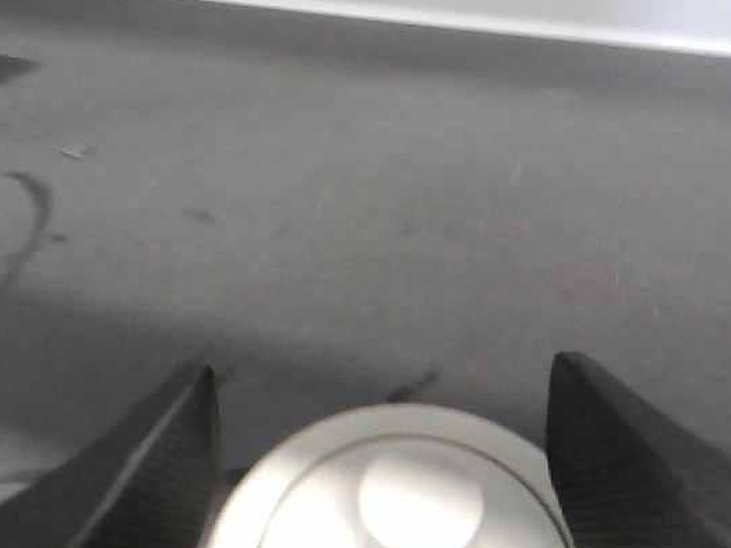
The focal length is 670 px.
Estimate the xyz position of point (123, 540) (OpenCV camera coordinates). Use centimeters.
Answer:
(-2.7, 3.0, 7.9)

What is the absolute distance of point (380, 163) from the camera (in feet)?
1.484

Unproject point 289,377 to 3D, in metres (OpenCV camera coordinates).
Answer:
(-0.033, 0.044, 0.291)

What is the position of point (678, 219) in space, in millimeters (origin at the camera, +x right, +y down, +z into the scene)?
(185, -32, 395)

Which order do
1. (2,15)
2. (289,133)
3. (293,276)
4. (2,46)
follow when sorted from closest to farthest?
(293,276) < (289,133) < (2,46) < (2,15)

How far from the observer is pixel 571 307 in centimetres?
33.0

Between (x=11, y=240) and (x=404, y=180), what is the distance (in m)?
0.232

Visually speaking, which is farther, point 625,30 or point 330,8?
point 330,8

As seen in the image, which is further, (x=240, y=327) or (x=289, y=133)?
(x=289, y=133)

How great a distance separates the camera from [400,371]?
0.963 ft

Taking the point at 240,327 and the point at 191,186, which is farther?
the point at 191,186

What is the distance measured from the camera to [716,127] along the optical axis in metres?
0.498

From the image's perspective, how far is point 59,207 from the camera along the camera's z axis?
0.406m

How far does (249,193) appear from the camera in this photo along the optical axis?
0.419 metres

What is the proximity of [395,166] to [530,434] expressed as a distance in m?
0.232

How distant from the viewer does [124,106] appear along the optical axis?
53.0cm

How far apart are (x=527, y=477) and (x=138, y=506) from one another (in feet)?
0.294

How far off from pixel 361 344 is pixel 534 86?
35.3cm

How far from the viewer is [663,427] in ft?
0.301

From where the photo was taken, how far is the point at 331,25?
0.708 meters

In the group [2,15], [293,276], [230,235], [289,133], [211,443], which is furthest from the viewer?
[2,15]

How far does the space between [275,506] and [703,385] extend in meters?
0.218

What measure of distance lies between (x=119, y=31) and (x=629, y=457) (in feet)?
2.371
